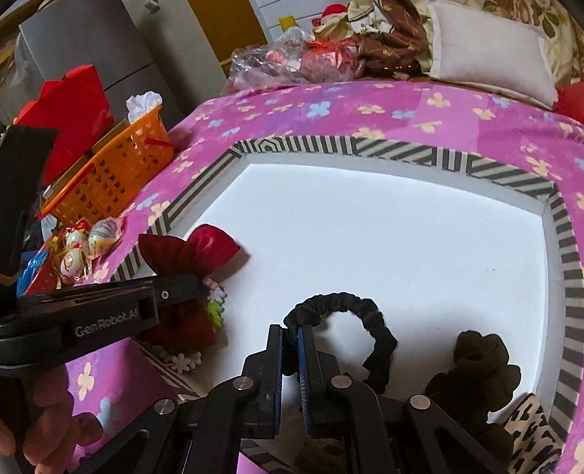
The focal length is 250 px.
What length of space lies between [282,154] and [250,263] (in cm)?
13.6

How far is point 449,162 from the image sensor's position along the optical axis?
0.553 ft

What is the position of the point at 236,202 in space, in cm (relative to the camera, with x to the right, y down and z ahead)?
(-5.7, -3.7, 25.9)

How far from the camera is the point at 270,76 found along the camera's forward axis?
26.12 inches

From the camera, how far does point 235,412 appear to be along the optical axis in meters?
0.058

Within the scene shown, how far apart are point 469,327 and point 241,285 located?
155mm

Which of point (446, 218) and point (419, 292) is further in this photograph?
point (446, 218)

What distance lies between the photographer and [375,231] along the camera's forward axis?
0.178 m

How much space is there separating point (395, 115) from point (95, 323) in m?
0.393

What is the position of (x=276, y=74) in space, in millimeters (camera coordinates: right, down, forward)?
(-43, -521, 685)

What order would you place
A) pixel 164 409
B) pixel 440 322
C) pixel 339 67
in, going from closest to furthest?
pixel 164 409 < pixel 440 322 < pixel 339 67

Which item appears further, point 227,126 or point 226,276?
point 227,126

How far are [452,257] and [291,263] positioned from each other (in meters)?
0.113

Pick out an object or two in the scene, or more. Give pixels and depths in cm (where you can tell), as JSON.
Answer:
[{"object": "black scrunchie", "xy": [344, 306], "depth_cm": 14.1}, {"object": "striped tray", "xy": [566, 264]}]

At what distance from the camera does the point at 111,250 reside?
307 mm

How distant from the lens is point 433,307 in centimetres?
12.7

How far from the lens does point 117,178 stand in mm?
377

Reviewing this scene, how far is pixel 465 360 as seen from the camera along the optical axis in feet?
0.279
